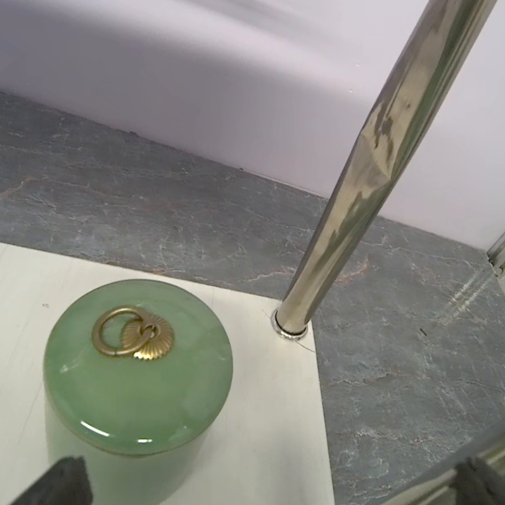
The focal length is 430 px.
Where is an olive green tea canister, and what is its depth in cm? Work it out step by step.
Location: (137, 360)
Opposite edges: (48, 403), (228, 392)
Size in pixels = sqrt((228 - 48)**2 + (403 - 392)**2) = 180 px
Physical size ~ 7.3 cm
Distance from the camera = focal length * physical size / size in pixels = 430 * 7.3 / 180 = 17.4 cm
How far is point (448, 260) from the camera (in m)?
0.615
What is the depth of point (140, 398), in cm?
17.0
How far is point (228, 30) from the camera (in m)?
0.495
